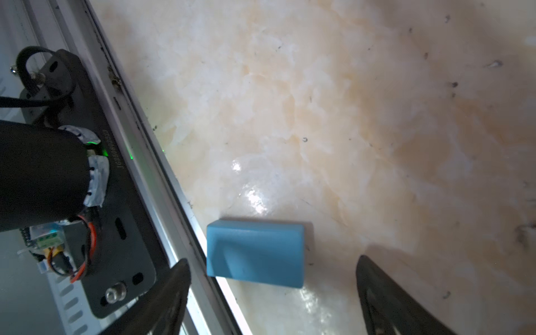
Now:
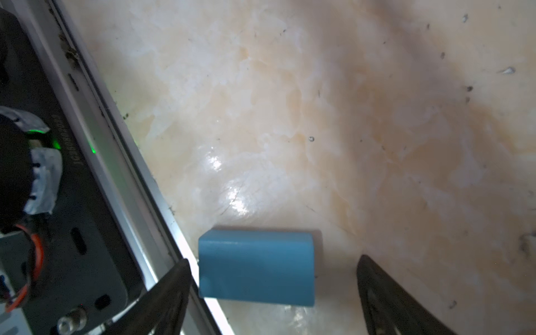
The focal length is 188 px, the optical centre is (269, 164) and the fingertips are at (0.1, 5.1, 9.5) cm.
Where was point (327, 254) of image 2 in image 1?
[321, 244]
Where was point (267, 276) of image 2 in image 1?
[264, 260]
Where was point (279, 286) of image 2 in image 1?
[273, 269]
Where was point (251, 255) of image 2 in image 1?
[250, 241]
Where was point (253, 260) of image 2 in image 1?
[252, 246]
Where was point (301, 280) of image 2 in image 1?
[292, 265]
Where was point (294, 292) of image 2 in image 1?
[286, 276]
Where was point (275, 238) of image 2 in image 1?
[272, 227]
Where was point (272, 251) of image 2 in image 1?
[268, 238]
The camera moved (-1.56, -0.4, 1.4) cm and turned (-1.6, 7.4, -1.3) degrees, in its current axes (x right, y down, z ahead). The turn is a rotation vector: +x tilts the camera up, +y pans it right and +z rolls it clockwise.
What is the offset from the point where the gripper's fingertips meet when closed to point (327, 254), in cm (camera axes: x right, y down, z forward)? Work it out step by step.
Same point in image 1: (321, 244)
Lens distortion: small
Without the rotation = (321, 244) rotated by (1.6, -7.4, 1.3) degrees = (294, 237)
Parallax in x = 294 - 327 = -33 px
Pixels from centre = 294 - 269 = 25 px
Depth = (focal length * move right - pixels from centre * move ahead) / parallax = (188 * (-1.56) - 25 * 1.4) / (-33) = (-293.28 - 35) / (-33) = -328.28 / (-33) = 9.9 cm
Right of the camera: about 3.1 cm
Down from the camera: about 4.5 cm
Offset = (right, down, depth) - fingertips = (3.1, 4.5, 9.9) - (0.1, 5.1, 9.5) = (3.0, -0.6, 0.4) cm
Between the fingers? maybe
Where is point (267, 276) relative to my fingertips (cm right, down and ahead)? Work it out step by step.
Same point in image 1: (264, 260)
Lens distortion: small
Without the rotation = (264, 260) rotated by (1.6, -7.4, 1.3) degrees = (238, 254)
Parallax in x = 238 - 267 = -29 px
Pixels from centre = 238 - 269 = -31 px
Depth = (focal length * move right - pixels from centre * move ahead) / parallax = (188 * (-1.56) - (-31) * 1.4) / (-29) = (-293.28 - (-43.4)) / (-29) = -249.88 / (-29) = 8.6 cm
Right of the camera: about -0.1 cm
Down from the camera: about 4.8 cm
Offset = (right, down, depth) - fingertips = (-0.1, 4.8, 8.6) - (0.1, 5.1, 9.5) = (-0.2, -0.3, -0.9) cm
Between the fingers? yes
